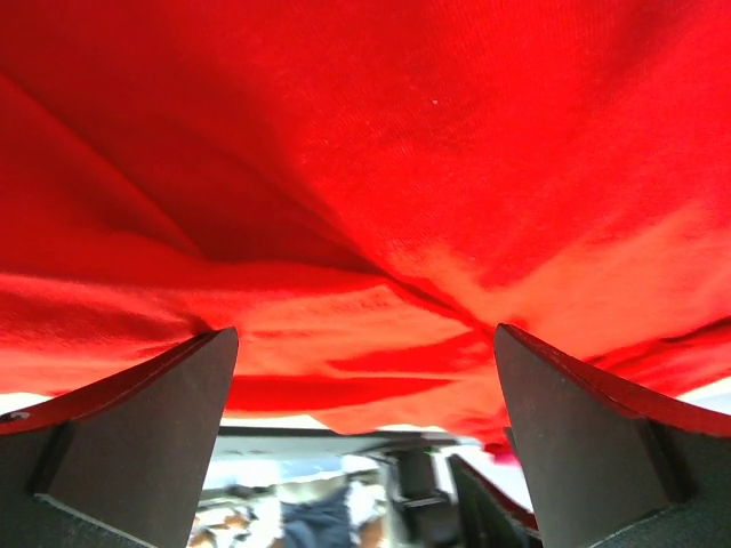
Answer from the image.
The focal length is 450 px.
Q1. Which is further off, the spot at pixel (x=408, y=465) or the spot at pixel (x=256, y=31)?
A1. spot at pixel (x=408, y=465)

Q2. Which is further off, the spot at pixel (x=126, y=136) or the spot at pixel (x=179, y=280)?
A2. spot at pixel (x=179, y=280)

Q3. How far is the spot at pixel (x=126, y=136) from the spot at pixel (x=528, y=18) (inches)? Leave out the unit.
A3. 2.7

